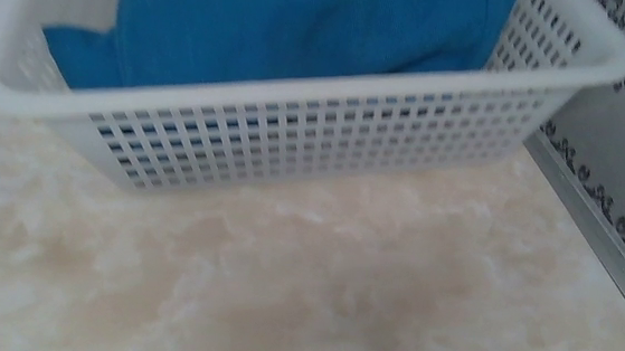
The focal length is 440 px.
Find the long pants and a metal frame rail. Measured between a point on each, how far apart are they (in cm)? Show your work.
Long pants: at (306, 17), depth ≈ 25.2 cm
Metal frame rail: at (613, 263), depth ≈ 31.0 cm
Difference across the image ≈ 25.8 cm
Depth difference = 31.0 − 25.2 = 5.8 cm
Straight-line distance = √(difference across the image² + depth difference²) = √(25.8² + 5.8²) = 26.4 cm
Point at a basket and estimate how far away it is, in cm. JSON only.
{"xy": [318, 127], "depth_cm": 24.8}
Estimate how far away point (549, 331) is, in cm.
25.6
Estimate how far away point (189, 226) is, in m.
0.284
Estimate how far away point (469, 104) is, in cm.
24.8
